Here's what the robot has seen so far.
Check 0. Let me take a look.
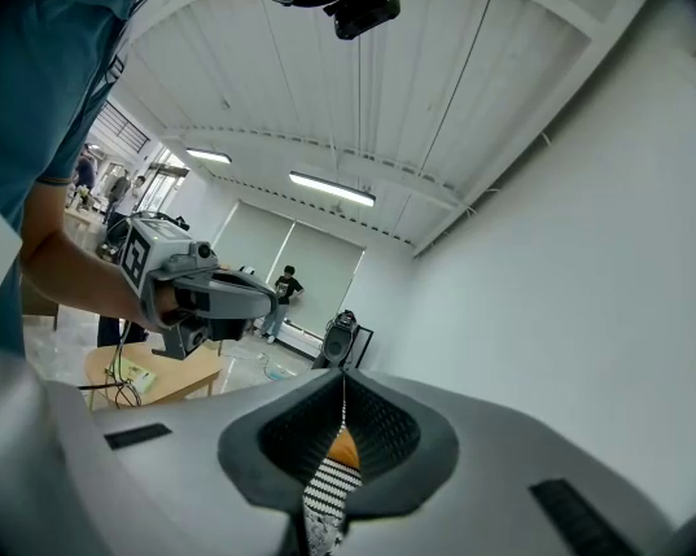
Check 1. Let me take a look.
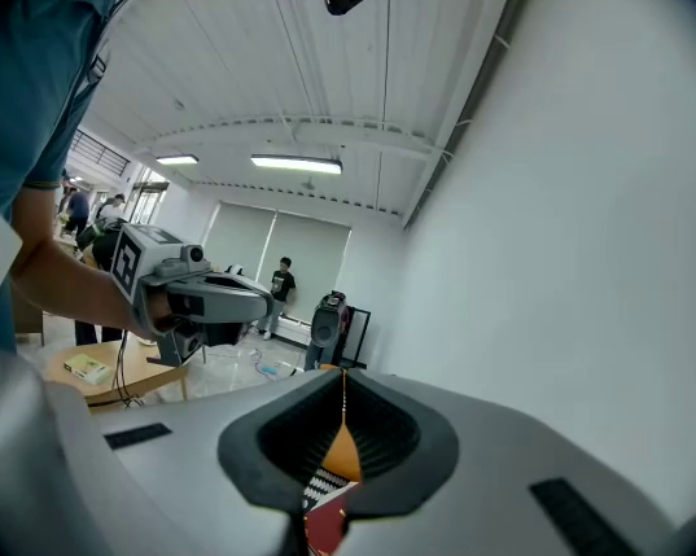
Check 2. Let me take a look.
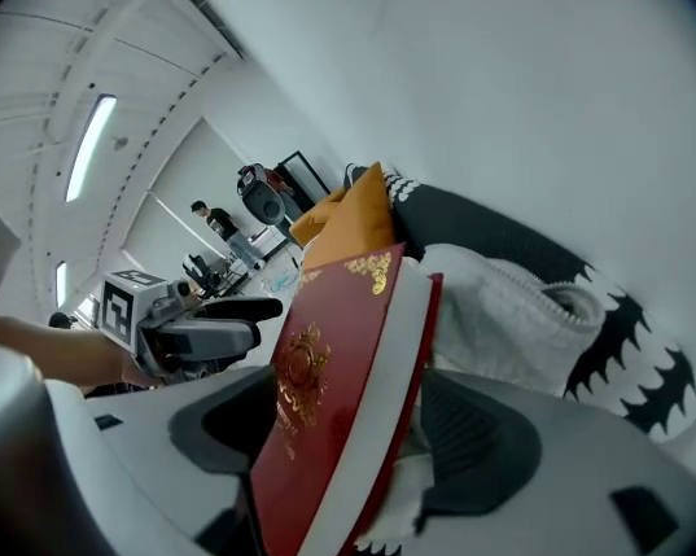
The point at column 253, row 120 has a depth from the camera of 2.07 metres.
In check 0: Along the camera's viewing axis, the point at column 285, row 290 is 3.51 metres out.
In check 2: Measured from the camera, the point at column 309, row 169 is 2.38 metres away.
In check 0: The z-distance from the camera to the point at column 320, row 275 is 3.80 metres.
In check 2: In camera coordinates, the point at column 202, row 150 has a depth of 2.22 metres.
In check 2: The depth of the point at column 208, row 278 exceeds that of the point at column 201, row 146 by 0.87 metres.
